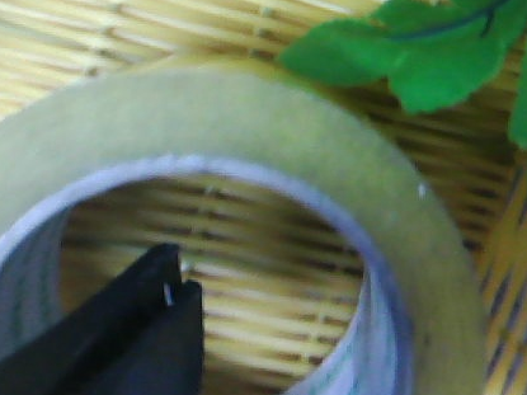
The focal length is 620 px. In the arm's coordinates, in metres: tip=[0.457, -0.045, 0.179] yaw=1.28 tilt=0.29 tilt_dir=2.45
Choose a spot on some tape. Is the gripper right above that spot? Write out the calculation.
Tape: pixel (404, 371)
Where the gripper would land: (372, 286)
Error right in the picture ≈ 0.006 m
Error up in the picture ≈ -0.018 m
Picture right, in the arm's axes = (cos(yaw), sin(yaw)) = (cos(1.28), sin(1.28)) = (0.287, 0.958)
Picture up, in the arm's axes = (-sin(yaw), cos(yaw)) = (-0.958, 0.287)
Move = error right × picture right + error up × picture up = 0.006 × (0.287, 0.958) + (-0.018) × (-0.958, 0.287) = (0.019, 0.001) m
Goal = tip + move = (0.457, -0.045) + (0.019, 0.001) = (0.476, -0.044) m
Length of the move = √(0.019² + 0.001²) = 0.019 m
Lined up (within 0.02 m)? 0.019 < 0.02, so yes
